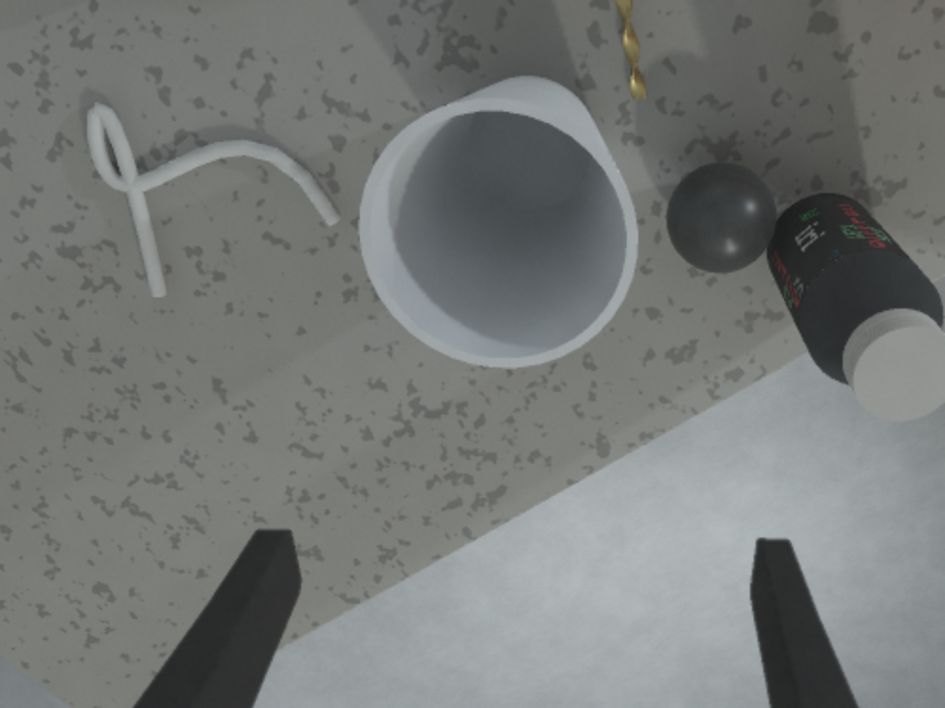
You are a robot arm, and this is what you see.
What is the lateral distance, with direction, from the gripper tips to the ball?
Right by 5.0 cm
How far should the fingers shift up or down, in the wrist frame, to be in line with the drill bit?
Up by 3.7 cm
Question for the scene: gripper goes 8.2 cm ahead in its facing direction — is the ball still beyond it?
Yes
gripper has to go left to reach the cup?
Yes
